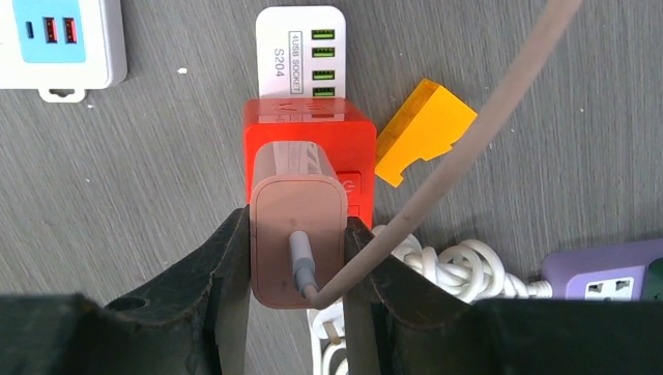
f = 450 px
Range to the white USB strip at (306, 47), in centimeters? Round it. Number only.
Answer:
24
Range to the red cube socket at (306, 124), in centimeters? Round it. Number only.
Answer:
19
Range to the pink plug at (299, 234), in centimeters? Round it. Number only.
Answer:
13
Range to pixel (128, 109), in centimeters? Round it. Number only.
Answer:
27
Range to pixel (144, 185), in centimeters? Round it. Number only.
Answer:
29
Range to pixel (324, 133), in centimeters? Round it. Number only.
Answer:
20
